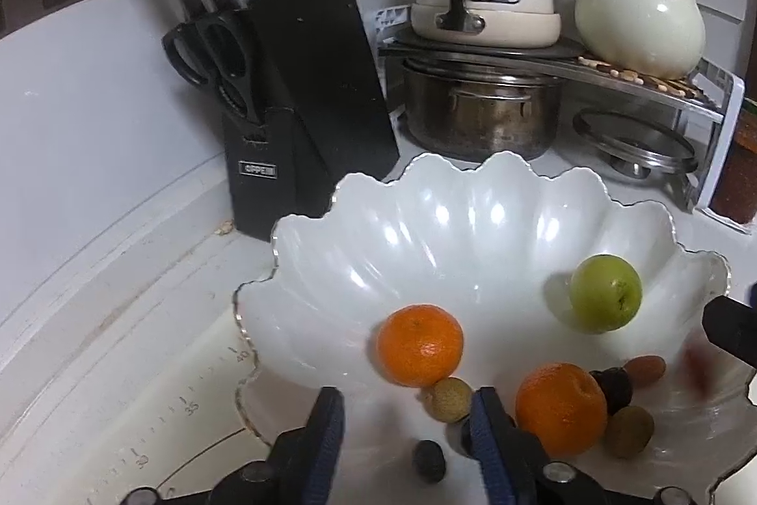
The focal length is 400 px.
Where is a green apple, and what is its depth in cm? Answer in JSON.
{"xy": [605, 284], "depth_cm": 21.9}
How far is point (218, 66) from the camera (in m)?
0.21
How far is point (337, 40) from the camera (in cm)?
25.6
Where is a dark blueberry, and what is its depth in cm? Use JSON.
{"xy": [428, 457], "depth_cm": 18.1}
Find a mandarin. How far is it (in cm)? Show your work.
Location: (420, 340)
Endpoints: (376, 345), (462, 345)
Apparent size = 462 − 376 = 86 px
Physical size ≈ 4.6 cm
Depth = focal length × physical size ÷ apparent size = 400 × 4.6 ÷ 86 = 21.4 cm
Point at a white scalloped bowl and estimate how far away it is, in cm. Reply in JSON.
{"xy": [489, 243], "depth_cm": 29.3}
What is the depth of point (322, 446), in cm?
9.1
